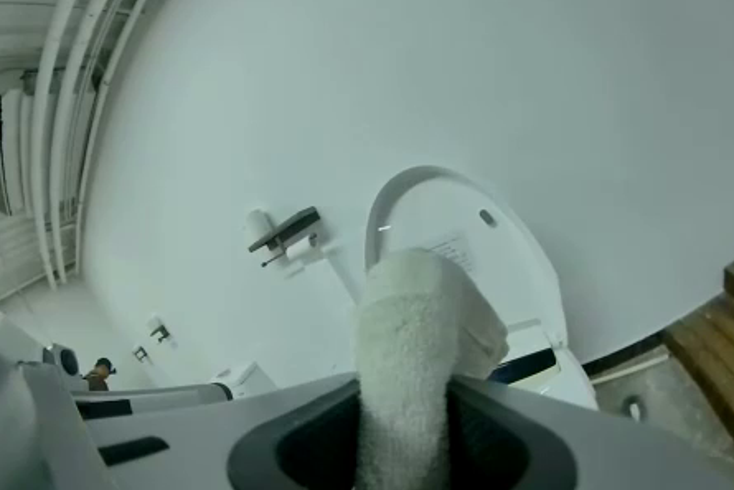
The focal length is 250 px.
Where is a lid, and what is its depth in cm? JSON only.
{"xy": [429, 207], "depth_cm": 59.3}
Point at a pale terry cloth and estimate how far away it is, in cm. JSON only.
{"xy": [426, 325], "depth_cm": 9.2}
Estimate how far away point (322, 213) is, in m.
0.814
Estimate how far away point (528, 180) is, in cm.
65.3
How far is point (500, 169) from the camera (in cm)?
65.7
